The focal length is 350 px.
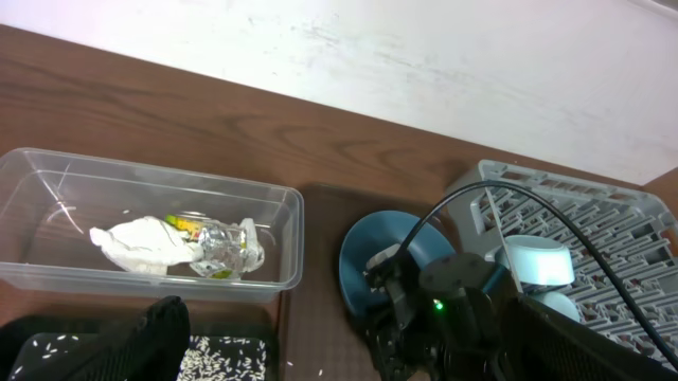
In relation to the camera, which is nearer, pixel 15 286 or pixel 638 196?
pixel 15 286

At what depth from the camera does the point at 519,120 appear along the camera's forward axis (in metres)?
0.73

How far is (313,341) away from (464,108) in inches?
20.94

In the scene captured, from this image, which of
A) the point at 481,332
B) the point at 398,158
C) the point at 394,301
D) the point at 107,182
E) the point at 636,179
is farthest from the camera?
the point at 636,179

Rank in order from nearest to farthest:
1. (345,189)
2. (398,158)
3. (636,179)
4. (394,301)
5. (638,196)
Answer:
(394,301)
(345,189)
(398,158)
(638,196)
(636,179)

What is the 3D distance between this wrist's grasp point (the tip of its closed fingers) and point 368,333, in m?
0.29

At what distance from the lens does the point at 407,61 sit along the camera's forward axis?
615 millimetres

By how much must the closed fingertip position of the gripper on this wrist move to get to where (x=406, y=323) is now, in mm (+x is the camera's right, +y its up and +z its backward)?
(64, -96, -241)

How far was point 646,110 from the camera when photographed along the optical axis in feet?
2.34

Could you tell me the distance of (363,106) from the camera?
0.70 metres

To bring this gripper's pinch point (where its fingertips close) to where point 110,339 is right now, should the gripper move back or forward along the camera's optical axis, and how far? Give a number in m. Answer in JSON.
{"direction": "back", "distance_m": 0.028}

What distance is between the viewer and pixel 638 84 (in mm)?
661

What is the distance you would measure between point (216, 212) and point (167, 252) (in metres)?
0.08

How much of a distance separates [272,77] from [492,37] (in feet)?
1.28

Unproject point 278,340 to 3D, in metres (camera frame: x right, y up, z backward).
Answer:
(-0.080, -0.187, -0.428)

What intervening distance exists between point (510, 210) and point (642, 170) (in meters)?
0.50

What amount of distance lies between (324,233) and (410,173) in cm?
23.3

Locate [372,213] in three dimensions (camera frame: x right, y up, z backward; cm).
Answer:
(4.7, -3.4, -53.1)

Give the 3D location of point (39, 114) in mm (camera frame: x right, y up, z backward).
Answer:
(-435, 110, -491)

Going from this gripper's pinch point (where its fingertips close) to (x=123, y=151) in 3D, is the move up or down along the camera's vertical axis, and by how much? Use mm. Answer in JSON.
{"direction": "up", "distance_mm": 91}

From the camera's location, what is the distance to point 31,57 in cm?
53.5

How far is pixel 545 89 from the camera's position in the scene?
0.67 metres

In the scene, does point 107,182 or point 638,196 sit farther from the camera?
point 638,196

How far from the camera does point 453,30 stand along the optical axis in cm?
56.9

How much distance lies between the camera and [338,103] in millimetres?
688

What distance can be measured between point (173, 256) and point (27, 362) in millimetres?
161

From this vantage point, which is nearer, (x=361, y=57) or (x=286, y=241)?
(x=286, y=241)
